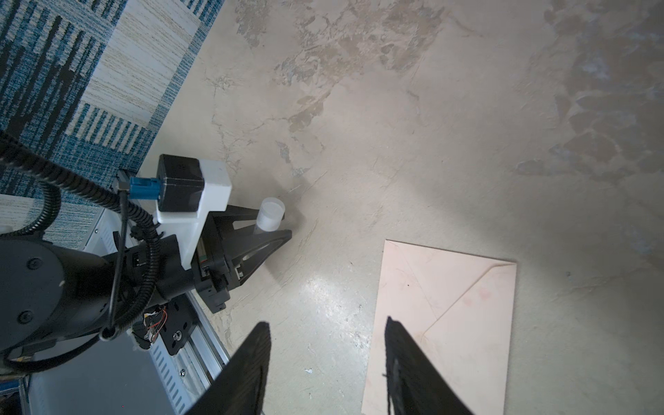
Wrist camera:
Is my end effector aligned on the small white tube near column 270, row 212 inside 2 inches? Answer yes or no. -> No
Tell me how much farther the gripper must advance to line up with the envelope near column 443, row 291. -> About 3.8 inches.
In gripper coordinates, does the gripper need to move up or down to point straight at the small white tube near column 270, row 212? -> Go down.
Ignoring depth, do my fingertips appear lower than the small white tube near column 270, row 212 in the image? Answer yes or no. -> Yes.
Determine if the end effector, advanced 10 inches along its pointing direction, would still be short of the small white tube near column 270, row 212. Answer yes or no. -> No
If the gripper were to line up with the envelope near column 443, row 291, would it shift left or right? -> My answer: right.
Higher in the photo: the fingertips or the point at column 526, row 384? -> In the photo, the fingertips appear higher than the point at column 526, row 384.
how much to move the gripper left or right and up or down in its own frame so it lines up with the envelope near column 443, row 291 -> Move the gripper 4.3 inches right and 3.1 inches down.
